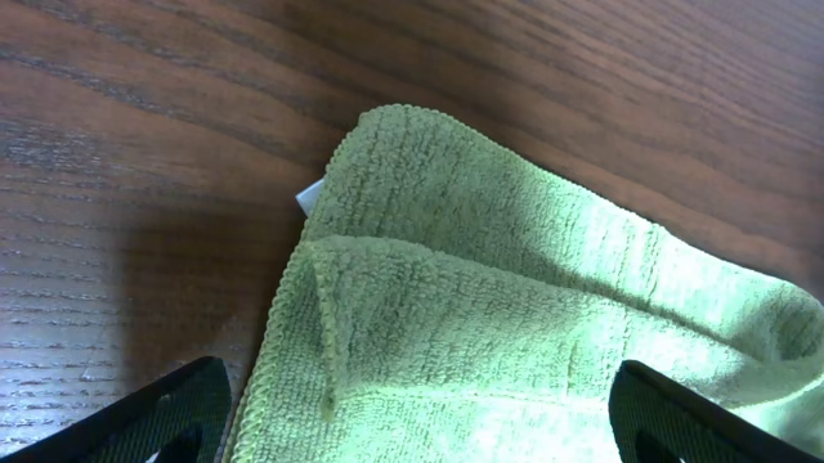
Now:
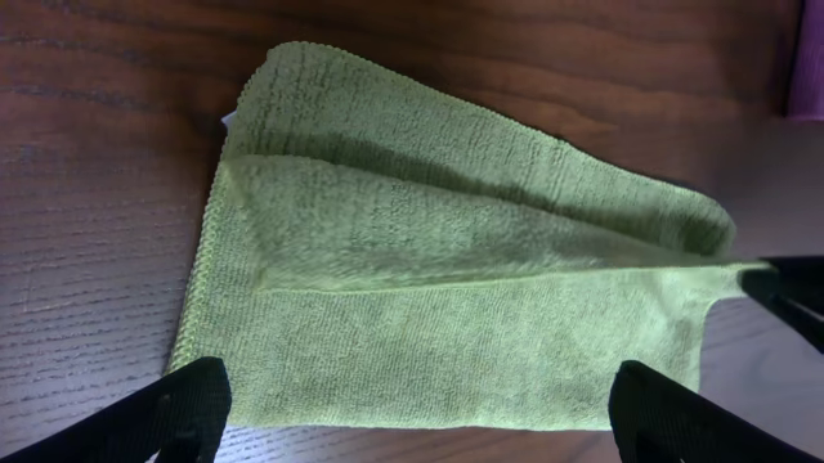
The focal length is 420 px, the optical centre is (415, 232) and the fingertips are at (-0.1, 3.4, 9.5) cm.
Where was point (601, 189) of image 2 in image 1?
[697, 281]
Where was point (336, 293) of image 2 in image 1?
[419, 408]
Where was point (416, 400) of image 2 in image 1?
out of view
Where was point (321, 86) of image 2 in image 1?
[425, 154]
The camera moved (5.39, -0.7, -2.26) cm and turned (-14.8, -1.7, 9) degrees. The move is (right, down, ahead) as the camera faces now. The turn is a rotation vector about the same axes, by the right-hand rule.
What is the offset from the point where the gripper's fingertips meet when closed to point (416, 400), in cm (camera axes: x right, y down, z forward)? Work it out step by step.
In image 1: out of view, so can't triangulate
Estimated depth ≈ 20.0 cm
Right of the camera = (x − centre x) × depth / focal length = (416 − 415) × 20.0 / 420 = 0.0 cm
Down from the camera = (y − centre y) × depth / focal length = (400 − 232) × 20.0 / 420 = 8.0 cm
Offset = (right, down, depth) − fingertips = (0.0, 8.0, 20.0) − (-0.1, 3.4, 9.5) = (0.1, 4.6, 10.5) cm
Between the fingers? no
